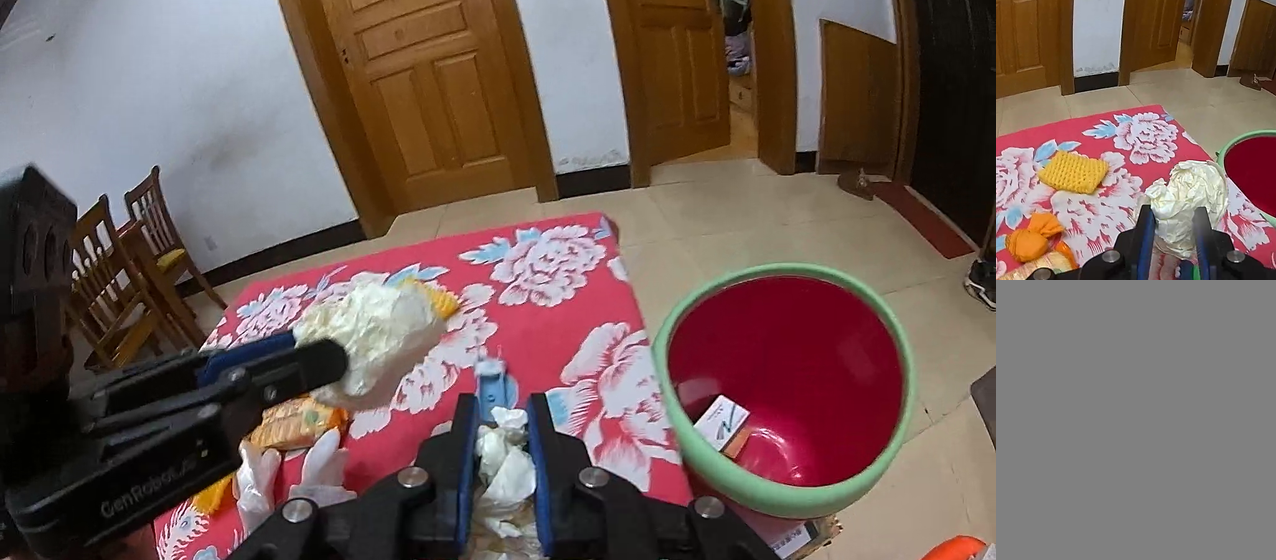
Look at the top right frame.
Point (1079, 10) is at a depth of 1.3 m.
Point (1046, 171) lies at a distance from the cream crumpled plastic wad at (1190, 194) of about 0.2 m.
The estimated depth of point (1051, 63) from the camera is 1.6 m.
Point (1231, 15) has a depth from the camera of 1.8 m.
